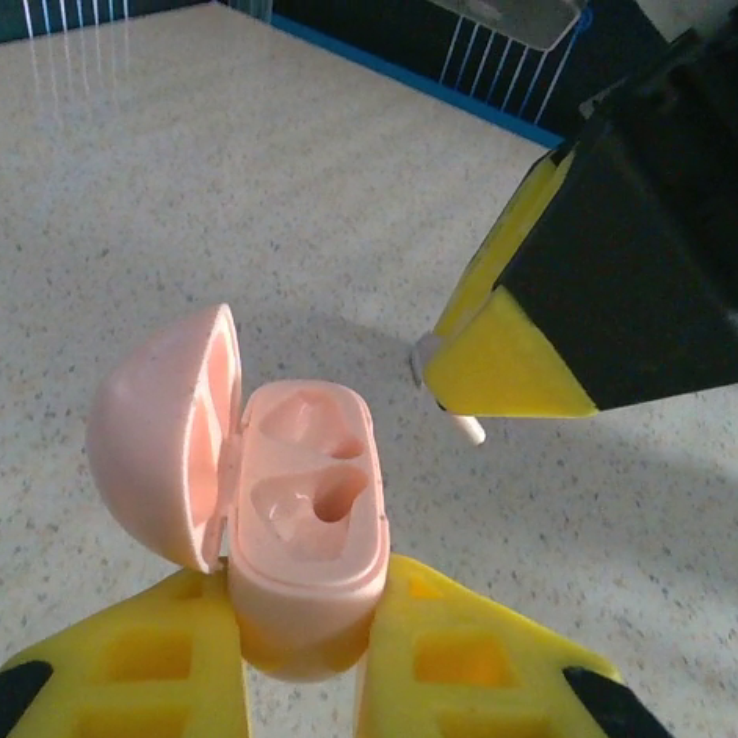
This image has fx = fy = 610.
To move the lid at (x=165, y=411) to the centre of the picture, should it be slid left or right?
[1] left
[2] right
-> [2] right
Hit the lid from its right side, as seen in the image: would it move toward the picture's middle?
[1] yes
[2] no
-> [2] no
